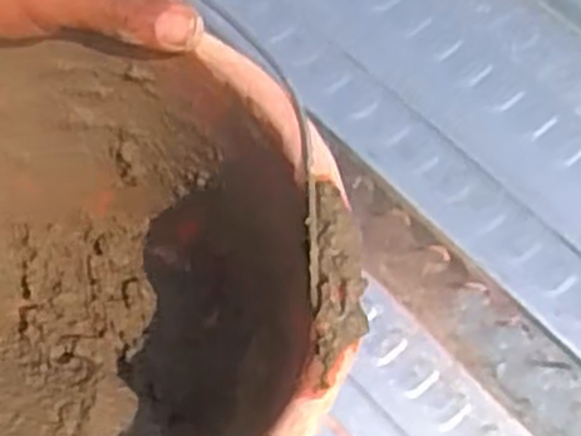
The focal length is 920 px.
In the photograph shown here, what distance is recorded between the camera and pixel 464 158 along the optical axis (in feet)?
1.931

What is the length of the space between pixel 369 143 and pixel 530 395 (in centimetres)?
17.5

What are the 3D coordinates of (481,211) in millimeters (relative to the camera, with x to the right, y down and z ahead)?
(110, -3, 568)

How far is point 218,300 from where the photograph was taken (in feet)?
1.629

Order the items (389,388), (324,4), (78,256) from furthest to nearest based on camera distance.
(324,4), (389,388), (78,256)

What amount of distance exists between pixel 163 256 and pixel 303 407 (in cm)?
20.4

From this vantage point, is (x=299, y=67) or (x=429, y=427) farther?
(x=299, y=67)

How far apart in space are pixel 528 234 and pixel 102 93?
269 mm

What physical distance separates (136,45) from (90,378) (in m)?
0.162

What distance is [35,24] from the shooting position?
0.390m

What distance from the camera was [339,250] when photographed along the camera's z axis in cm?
36.7

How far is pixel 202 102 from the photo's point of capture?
427 millimetres

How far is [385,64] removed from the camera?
0.614m

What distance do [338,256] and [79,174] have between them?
183 millimetres

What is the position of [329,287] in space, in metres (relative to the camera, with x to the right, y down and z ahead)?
(0.014, 0.026, 0.356)

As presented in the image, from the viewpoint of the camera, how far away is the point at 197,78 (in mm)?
418

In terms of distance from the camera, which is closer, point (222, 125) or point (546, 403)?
point (222, 125)

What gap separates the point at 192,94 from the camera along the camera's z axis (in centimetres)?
42.8

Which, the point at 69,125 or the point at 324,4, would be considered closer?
the point at 69,125

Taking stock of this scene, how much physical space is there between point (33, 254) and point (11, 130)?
79 mm

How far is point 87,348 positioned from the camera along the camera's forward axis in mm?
476

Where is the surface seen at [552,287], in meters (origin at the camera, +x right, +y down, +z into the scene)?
(0.146, 0.040, 0.551)

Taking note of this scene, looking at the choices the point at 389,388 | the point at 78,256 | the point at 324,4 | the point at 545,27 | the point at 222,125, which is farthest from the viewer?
the point at 545,27
